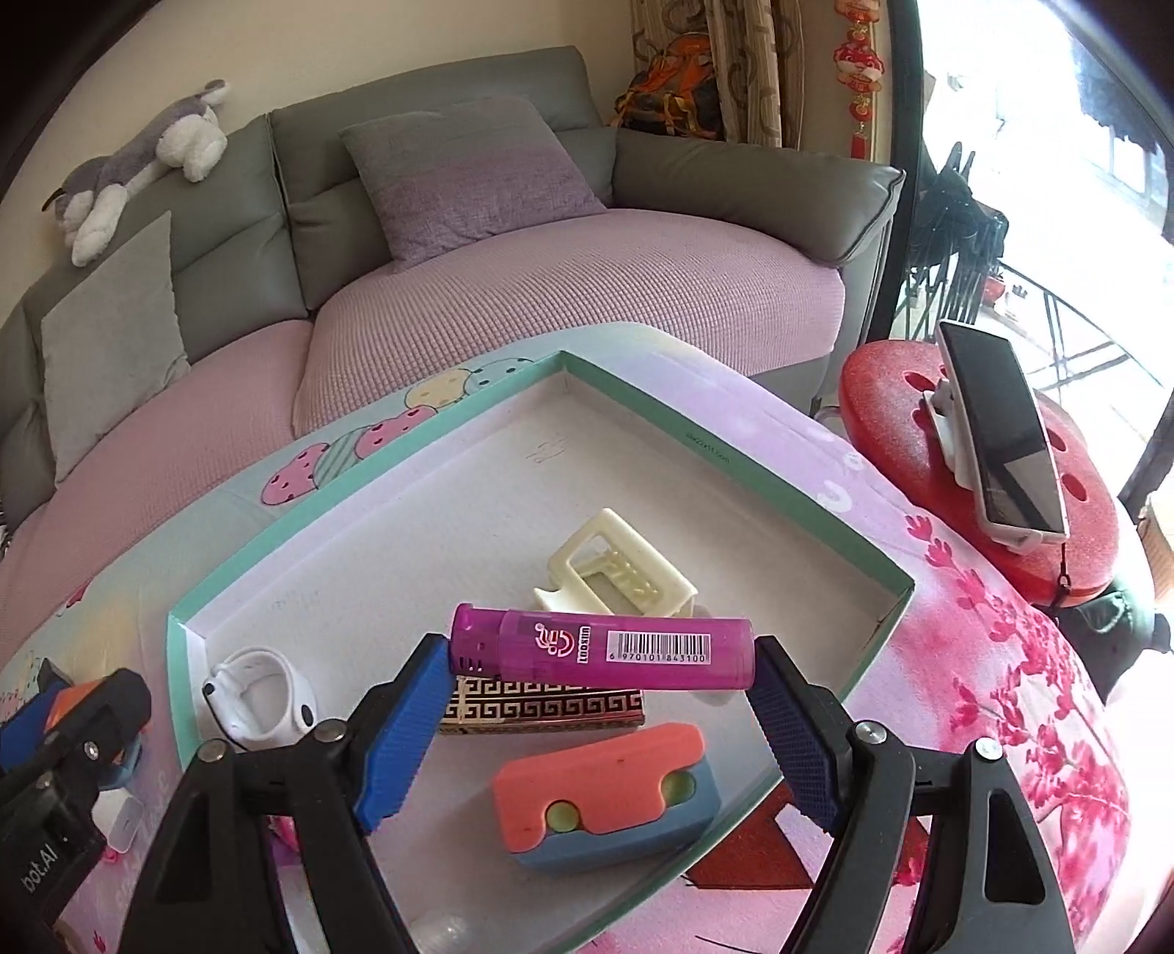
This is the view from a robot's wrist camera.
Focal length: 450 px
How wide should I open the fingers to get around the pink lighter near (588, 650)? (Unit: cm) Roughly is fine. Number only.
2
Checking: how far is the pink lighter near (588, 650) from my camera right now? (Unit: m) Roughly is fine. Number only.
0.11
